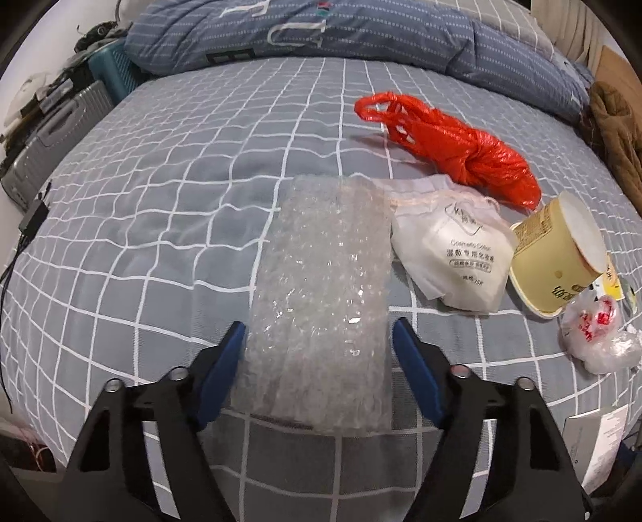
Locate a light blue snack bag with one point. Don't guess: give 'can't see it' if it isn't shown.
can't see it
the depth at point (132, 248)?
16.7 cm
Where in the image can you see the red plastic bag? Don't guess: give 'can't see it' if it isn't shown.
(461, 148)
Is there a white cotton-pad pouch in this image?
yep
